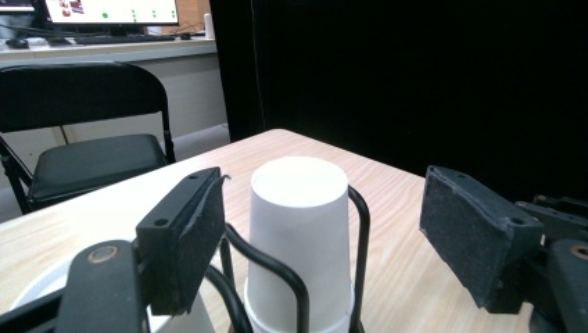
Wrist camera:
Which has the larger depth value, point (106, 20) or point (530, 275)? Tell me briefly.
Point (106, 20), I'd say.
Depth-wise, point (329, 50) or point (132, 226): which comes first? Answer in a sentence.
That's point (132, 226).
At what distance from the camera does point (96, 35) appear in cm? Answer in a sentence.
That's 149 centimeters.
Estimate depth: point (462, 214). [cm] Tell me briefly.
Estimated at 8 centimeters.
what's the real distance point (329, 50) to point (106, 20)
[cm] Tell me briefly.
Best guess: 111 centimeters.
